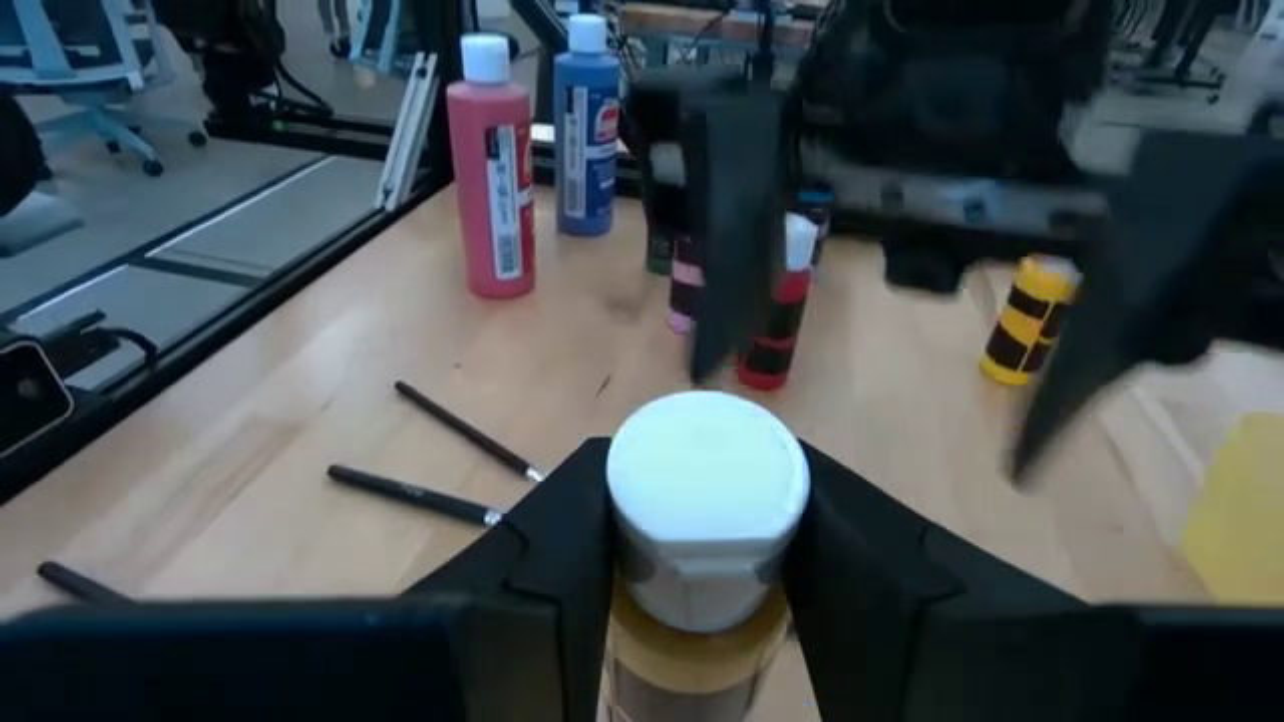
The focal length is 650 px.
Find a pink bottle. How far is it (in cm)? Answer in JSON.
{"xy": [488, 101], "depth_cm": 37.8}
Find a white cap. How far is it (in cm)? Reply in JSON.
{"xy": [707, 462], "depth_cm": 8.9}
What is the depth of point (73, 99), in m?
2.67
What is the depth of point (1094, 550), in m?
0.30
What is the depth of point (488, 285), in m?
0.45
